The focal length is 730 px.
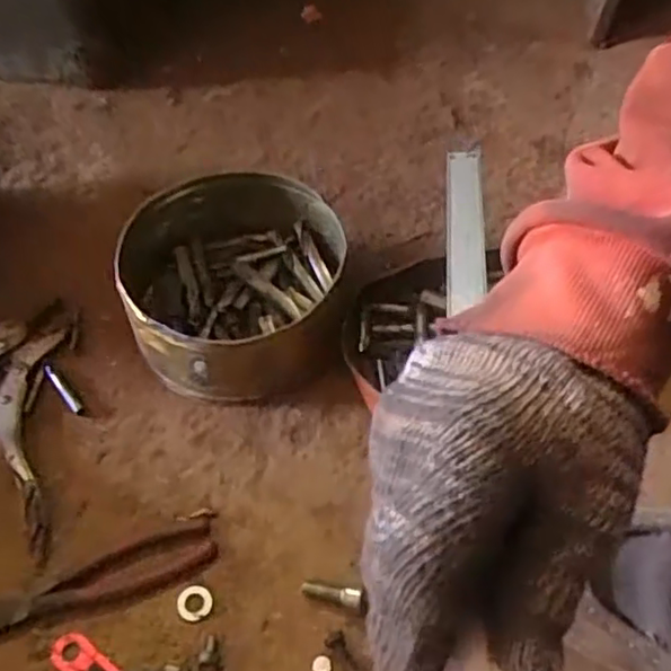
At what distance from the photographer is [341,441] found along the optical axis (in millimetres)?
577

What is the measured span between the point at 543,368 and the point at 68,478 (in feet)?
1.366

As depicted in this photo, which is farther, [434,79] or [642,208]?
[434,79]

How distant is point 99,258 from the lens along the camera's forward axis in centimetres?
66.5

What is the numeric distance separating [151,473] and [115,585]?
8.8 centimetres

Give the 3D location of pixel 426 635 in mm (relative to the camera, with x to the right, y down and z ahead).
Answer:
(29, 95, 233)

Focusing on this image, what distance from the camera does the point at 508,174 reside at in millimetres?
763

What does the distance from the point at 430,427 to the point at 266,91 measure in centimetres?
64.2

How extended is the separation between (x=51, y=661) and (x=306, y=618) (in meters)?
0.166

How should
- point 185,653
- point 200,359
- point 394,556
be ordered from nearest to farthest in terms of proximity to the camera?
point 394,556, point 185,653, point 200,359

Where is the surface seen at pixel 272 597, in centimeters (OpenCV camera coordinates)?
(-4.4, 18.0, 50.7)

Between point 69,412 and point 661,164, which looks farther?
point 69,412

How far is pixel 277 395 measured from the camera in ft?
1.933

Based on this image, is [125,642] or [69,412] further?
[69,412]

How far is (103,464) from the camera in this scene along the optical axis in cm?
56.2

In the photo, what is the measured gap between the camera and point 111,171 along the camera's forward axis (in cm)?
75.5

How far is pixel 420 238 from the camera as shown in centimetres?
71.4

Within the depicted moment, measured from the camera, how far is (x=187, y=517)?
0.536m

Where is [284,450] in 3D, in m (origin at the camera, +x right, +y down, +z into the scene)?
(-0.039, 0.090, 0.572)

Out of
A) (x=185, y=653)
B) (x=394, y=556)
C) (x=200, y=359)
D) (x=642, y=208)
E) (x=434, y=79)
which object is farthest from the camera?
(x=434, y=79)

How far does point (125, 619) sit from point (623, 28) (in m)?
0.904

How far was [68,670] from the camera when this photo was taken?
18.49 inches

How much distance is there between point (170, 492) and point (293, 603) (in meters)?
0.124
